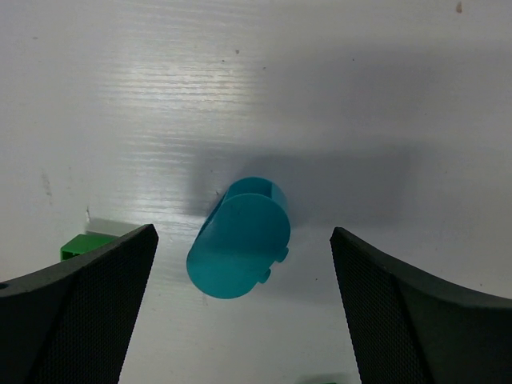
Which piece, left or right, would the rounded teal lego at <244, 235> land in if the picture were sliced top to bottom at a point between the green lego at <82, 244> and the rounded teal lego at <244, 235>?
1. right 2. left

1.

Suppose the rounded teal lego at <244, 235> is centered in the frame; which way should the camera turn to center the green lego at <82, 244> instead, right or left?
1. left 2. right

1.

